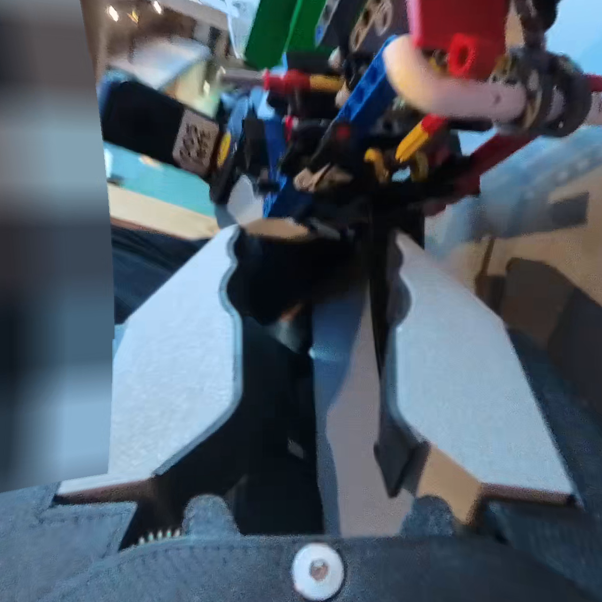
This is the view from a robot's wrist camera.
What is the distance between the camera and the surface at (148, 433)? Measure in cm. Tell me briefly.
Roughly 7.2 centimetres.
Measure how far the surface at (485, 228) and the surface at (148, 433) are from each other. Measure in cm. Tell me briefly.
Roughly 17.1 centimetres.
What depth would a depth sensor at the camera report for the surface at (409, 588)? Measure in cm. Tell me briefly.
Roughly 5.0 centimetres.
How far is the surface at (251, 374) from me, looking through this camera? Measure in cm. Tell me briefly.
It's 37.1 centimetres away.
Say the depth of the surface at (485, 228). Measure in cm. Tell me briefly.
Estimated at 19.2 centimetres.
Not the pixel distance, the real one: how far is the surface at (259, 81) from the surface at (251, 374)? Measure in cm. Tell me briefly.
approx 26.4 centimetres
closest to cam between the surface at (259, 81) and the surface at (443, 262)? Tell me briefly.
The surface at (259, 81) is in front.
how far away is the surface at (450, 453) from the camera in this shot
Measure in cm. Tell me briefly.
Approximately 6.8 centimetres.
